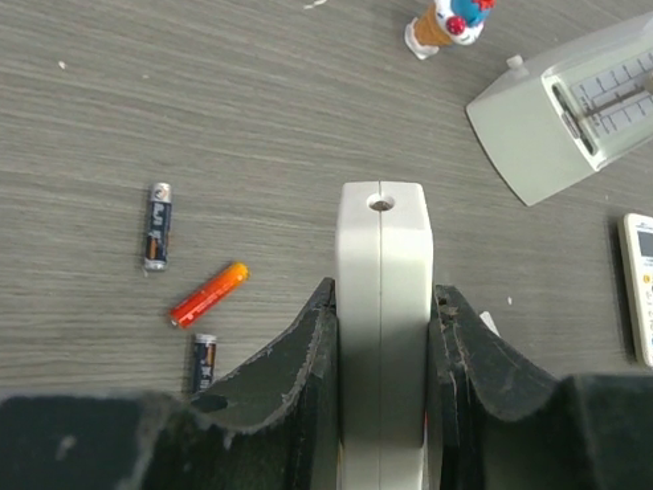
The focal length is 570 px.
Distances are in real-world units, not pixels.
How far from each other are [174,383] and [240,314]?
4.5cm

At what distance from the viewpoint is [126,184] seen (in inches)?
11.20

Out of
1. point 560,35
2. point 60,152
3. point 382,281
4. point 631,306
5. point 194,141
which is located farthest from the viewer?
point 560,35

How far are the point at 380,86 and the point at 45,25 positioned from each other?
7.57 inches

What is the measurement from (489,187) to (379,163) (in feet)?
0.33

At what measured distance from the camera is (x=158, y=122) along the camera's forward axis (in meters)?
0.30

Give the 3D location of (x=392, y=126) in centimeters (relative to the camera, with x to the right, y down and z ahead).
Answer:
(4.5, -7.9, 37.6)

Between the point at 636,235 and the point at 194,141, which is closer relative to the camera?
the point at 194,141

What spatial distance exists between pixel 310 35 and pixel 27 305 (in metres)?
0.22

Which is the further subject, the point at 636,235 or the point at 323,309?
the point at 636,235

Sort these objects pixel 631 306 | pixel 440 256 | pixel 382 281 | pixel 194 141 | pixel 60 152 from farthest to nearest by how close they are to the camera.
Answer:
pixel 631 306 > pixel 440 256 > pixel 194 141 > pixel 60 152 > pixel 382 281

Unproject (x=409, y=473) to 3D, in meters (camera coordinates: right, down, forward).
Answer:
(0.019, 0.052, 0.131)

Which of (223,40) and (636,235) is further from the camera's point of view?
(636,235)

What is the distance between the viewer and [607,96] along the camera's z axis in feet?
1.16

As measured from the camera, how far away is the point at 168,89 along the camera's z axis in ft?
1.00

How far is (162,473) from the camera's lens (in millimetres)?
38

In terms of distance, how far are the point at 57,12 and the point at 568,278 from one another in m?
0.38

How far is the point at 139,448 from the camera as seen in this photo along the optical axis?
3.5 cm

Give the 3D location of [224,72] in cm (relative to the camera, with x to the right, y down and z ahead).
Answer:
(-5.5, -9.5, 32.2)

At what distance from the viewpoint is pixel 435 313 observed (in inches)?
4.82

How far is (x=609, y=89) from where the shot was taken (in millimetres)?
349

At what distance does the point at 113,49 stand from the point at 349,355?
0.776 ft

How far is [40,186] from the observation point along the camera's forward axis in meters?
0.27
